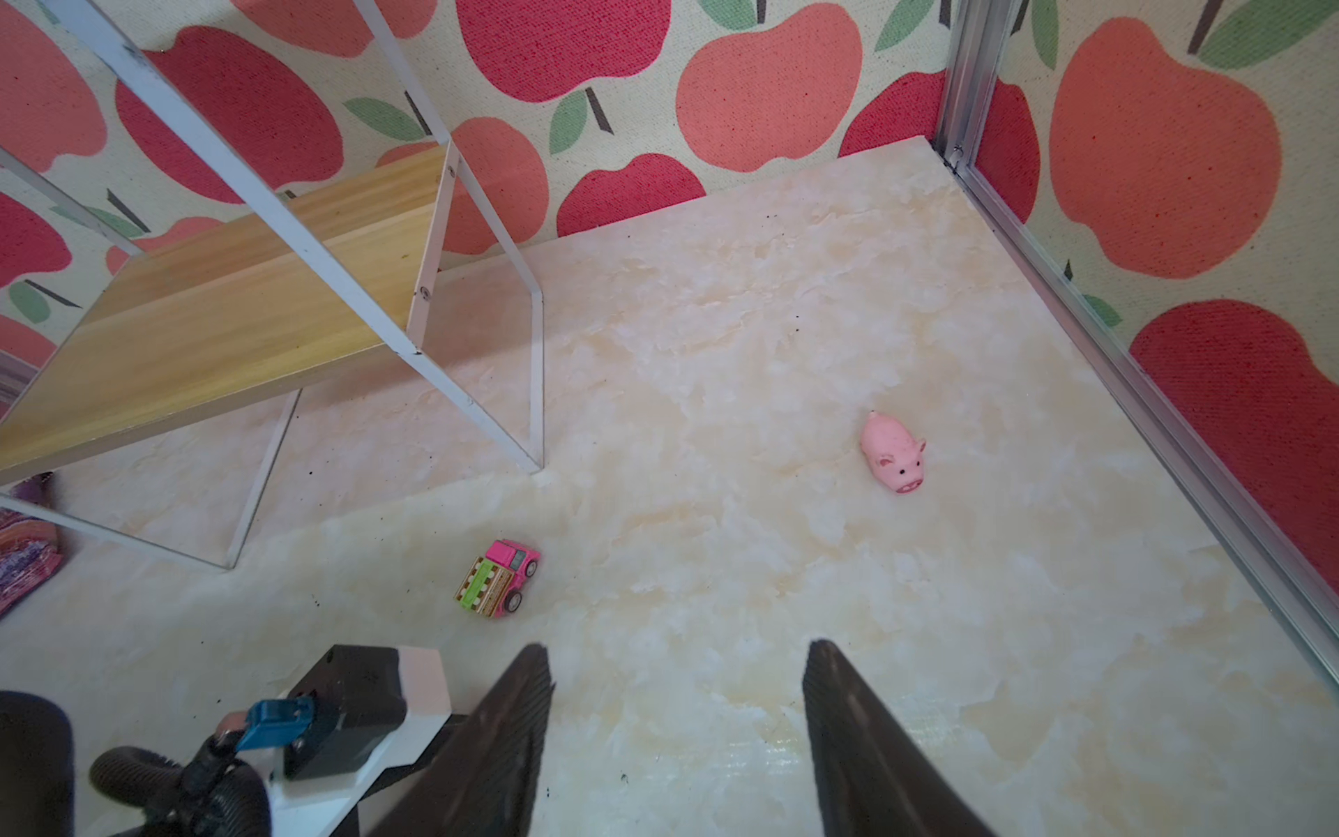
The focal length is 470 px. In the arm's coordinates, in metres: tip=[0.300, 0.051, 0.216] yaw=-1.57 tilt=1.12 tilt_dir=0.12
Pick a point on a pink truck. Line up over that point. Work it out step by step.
Pink truck: at (499, 579)
Going straight down, the gripper lands at: (763, 726)
Error right in the image ≈ -0.159 m
Error up in the image ≈ 0.077 m
Image right, in the arm's axes = (cos(yaw), sin(yaw)) = (cos(-1.57), sin(-1.57)) = (0.001, -1.000)
Image up, in the arm's axes = (-sin(yaw), cos(yaw)) = (1.000, 0.001)
Move = error right * image right + error up * image up = -0.159 * (0.001, -1.000) + 0.077 * (1.000, 0.001) = (0.077, 0.159) m
Goal = tip + move = (0.300, 0.051) + (0.077, 0.159) = (0.377, 0.210) m
Distance to move = sqrt(0.077^2 + 0.159^2) = 0.177 m
Lined up before the move (within 0.02 m)? 0.177 >= 0.02, so no
